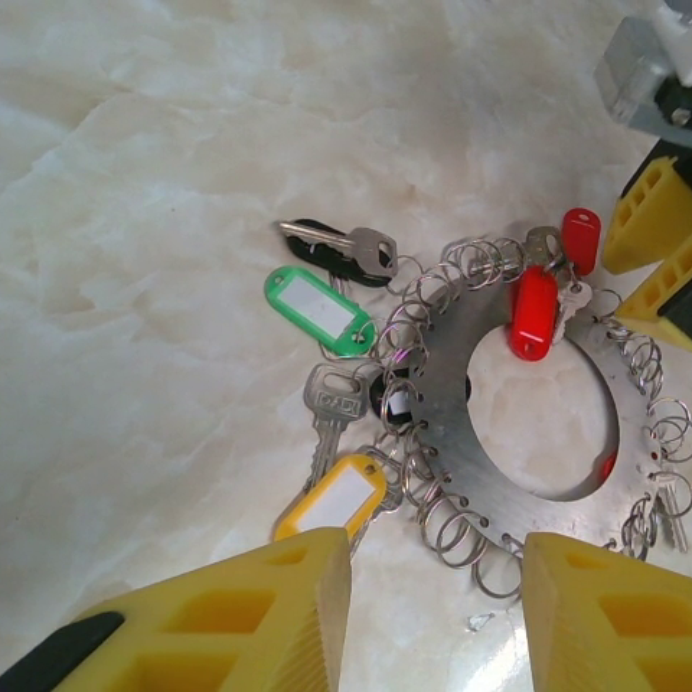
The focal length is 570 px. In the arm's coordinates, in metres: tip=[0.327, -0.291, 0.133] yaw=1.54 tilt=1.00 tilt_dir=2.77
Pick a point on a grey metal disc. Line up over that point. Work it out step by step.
Grey metal disc: at (464, 411)
Where the gripper would land: (272, 593)
Gap right in the image ≈ 0.071 m
Gap up in the image ≈ 0.074 m
Image right, in the arm's axes = (cos(yaw), sin(yaw)) = (cos(1.54), sin(1.54)) = (0.031, 1.000)
Image up, in the arm's axes = (-sin(yaw), cos(yaw)) = (-1.000, 0.031)
Move = gap right × image right + gap up × image up = 0.071 × (0.031, 1.000) + 0.074 × (-1.000, 0.031) = (-0.072, 0.073) m
Target = tip + move = (0.327, -0.291) + (-0.072, 0.073) = (0.255, -0.218) m
Distance to move = √((-0.072)² + 0.073²) = 0.103 m
Lined up to begin with (within 0.02 m)? 0.103 ≥ 0.02, so no
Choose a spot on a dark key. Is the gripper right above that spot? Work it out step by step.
Dark key: at (327, 238)
Where the gripper would land: (272, 593)
Gap right in the image ≈ 0.003 m
Gap up in the image ≈ 0.140 m
Image right, in the arm's axes = (cos(yaw), sin(yaw)) = (cos(1.54), sin(1.54)) = (0.031, 1.000)
Image up, in the arm's axes = (-sin(yaw), cos(yaw)) = (-1.000, 0.031)
Move = gap right × image right + gap up × image up = 0.003 × (0.031, 1.000) + 0.140 × (-1.000, 0.031) = (-0.140, 0.007) m
Target = tip + move = (0.327, -0.291) + (-0.140, 0.007) = (0.187, -0.284) m
Distance to move = √((-0.140)² + 0.007²) = 0.140 m
Lined up (within 0.02 m)? 0.140 ≥ 0.02, so no
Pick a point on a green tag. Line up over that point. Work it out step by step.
Green tag: at (317, 307)
Where the gripper would land: (272, 593)
Gap right in the image ≈ 0.003 m
Gap up in the image ≈ 0.106 m
Image right, in the arm's axes = (cos(yaw), sin(yaw)) = (cos(1.54), sin(1.54)) = (0.031, 1.000)
Image up, in the arm's axes = (-sin(yaw), cos(yaw)) = (-1.000, 0.031)
Move = gap right × image right + gap up × image up = 0.003 × (0.031, 1.000) + 0.106 × (-1.000, 0.031) = (-0.106, 0.006) m
Target = tip + move = (0.327, -0.291) + (-0.106, 0.006) = (0.221, -0.285) m
Distance to move = √((-0.106)² + 0.006²) = 0.106 m
Lined up to begin with (within 0.02 m)? 0.106 ≥ 0.02, so no
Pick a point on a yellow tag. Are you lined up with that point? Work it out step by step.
Yellow tag: at (332, 500)
Where the gripper would land: (272, 593)
Gap right in the image ≈ 0.016 m
Gap up in the image ≈ 0.031 m
Image right, in the arm's axes = (cos(yaw), sin(yaw)) = (cos(1.54), sin(1.54)) = (0.031, 1.000)
Image up, in the arm's axes = (-sin(yaw), cos(yaw)) = (-1.000, 0.031)
Move = gap right × image right + gap up × image up = 0.016 × (0.031, 1.000) + 0.031 × (-1.000, 0.031) = (-0.031, 0.017) m
Target = tip + move = (0.327, -0.291) + (-0.031, 0.017) = (0.296, -0.274) m
Distance to move = √((-0.031)² + 0.017²) = 0.035 m
Lined up (within 0.02 m)? 0.035 ≥ 0.02, so no
